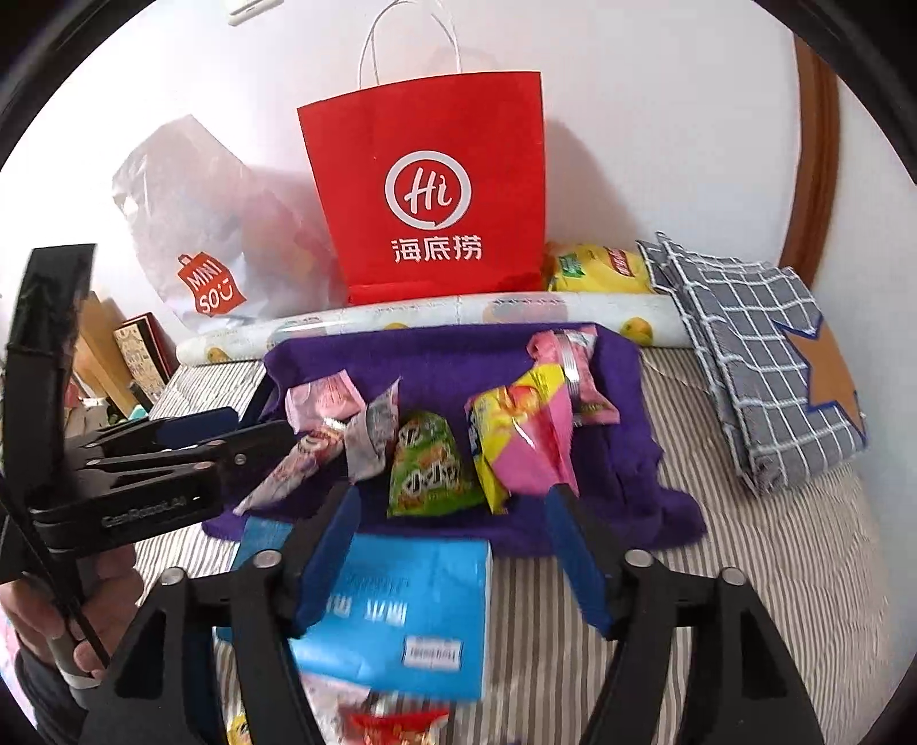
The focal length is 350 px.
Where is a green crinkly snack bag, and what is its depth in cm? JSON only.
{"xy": [427, 467], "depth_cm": 22.3}
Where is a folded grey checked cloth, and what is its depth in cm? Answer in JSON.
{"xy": [745, 356], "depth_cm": 25.6}
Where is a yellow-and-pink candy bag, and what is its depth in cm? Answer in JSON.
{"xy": [522, 430], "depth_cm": 20.6}
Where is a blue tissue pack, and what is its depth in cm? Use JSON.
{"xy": [413, 614], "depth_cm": 14.5}
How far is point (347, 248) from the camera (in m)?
0.35
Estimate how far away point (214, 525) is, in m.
0.22
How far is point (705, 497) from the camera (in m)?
0.22
